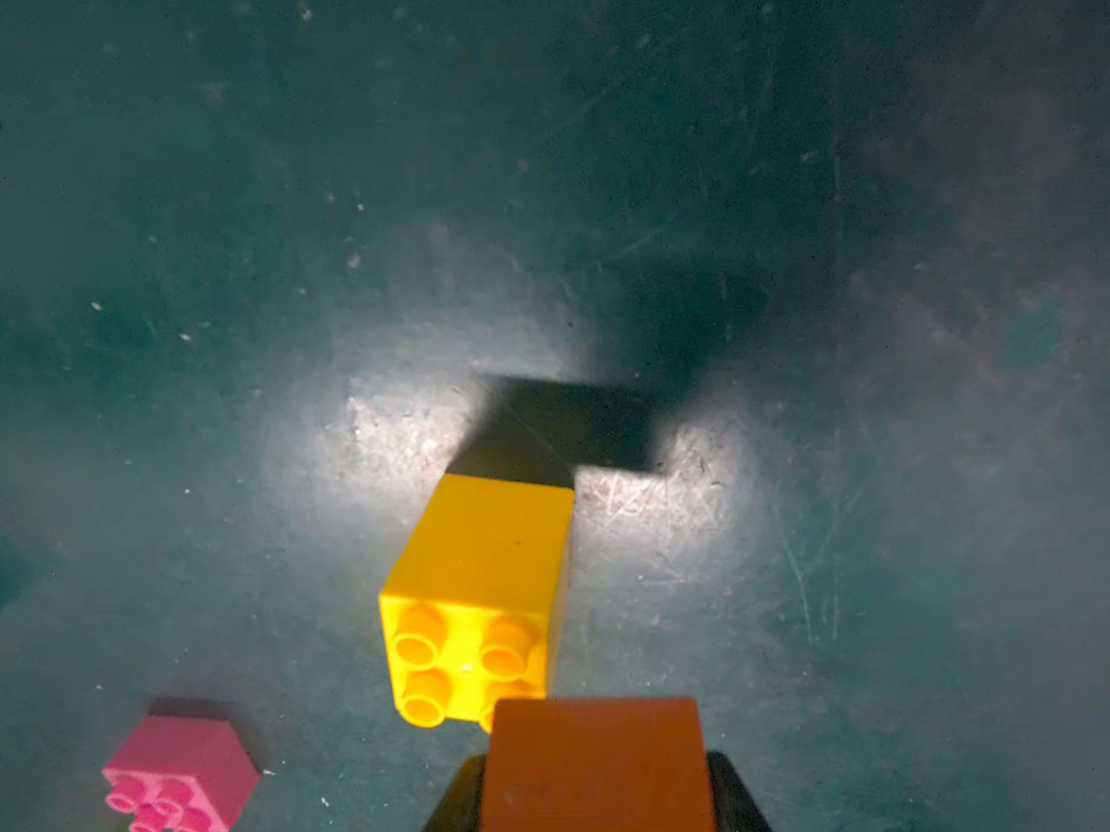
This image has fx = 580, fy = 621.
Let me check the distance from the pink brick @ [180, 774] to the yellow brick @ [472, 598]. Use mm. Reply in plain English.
From the pink brick @ [180, 774] to the yellow brick @ [472, 598] it is 150 mm.
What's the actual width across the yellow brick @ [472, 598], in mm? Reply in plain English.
For the yellow brick @ [472, 598], the width is 34 mm.
